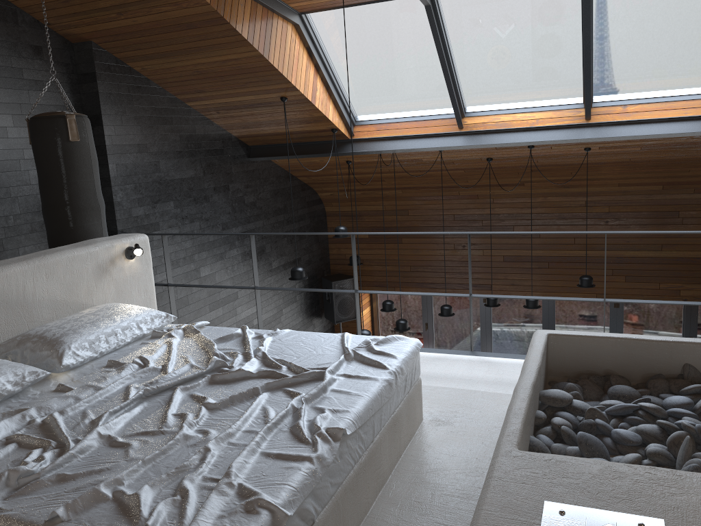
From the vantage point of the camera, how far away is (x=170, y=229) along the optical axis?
20.7 ft

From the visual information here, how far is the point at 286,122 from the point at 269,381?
4205 millimetres

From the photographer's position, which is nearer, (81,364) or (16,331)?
(81,364)

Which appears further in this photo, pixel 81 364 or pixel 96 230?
pixel 96 230

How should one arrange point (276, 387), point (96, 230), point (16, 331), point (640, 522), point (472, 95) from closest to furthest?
point (640, 522), point (276, 387), point (16, 331), point (96, 230), point (472, 95)

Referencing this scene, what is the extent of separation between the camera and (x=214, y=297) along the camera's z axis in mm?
7048

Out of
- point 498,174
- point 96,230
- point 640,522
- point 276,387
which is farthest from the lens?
point 498,174

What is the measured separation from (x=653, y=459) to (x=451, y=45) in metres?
4.72

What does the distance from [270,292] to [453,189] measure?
300cm

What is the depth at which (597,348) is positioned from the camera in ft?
10.0

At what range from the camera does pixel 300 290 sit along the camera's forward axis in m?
5.10

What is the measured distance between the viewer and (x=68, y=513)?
67.1 inches

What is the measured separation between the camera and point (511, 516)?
166 centimetres

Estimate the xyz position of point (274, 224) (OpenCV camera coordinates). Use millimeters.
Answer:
(-1038, -514, 8334)

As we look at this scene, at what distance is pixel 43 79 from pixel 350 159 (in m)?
3.84

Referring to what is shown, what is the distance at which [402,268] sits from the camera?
31.5ft

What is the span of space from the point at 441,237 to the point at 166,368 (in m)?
6.90

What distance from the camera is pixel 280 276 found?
850cm

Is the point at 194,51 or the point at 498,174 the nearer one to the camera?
the point at 194,51

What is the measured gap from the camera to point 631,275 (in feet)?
27.5

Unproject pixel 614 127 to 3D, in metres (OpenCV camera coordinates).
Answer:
(2.66, -1.36, 6.13)

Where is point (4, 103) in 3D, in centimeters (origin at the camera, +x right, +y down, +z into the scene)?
(-270, -124, 474)

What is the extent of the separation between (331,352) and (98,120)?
3738mm
